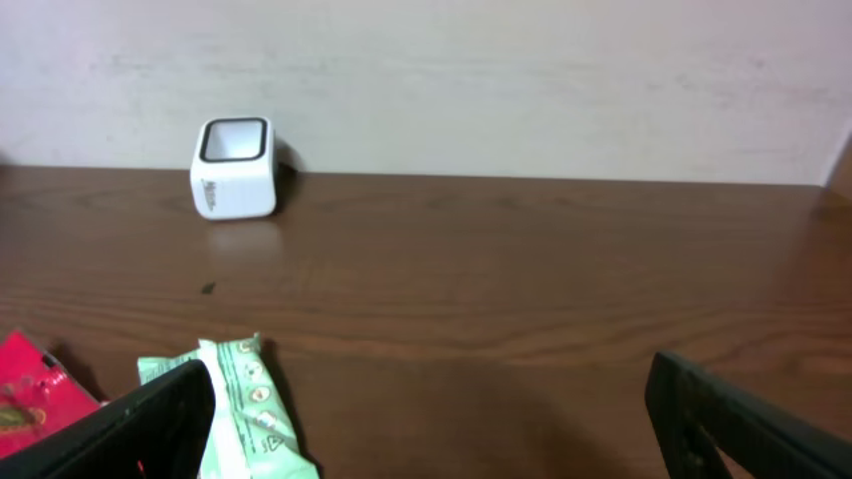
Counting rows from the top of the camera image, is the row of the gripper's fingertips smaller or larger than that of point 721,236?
larger
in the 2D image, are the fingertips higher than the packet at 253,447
yes
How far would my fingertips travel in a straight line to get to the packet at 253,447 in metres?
0.183 m
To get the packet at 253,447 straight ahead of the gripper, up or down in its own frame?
down
